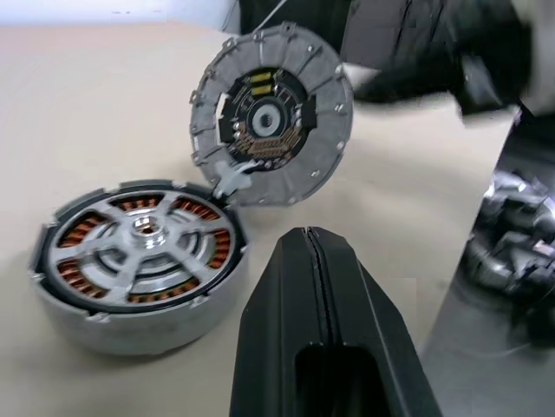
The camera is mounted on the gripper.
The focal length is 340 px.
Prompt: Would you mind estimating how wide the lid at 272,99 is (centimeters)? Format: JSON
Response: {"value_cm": 9.0}

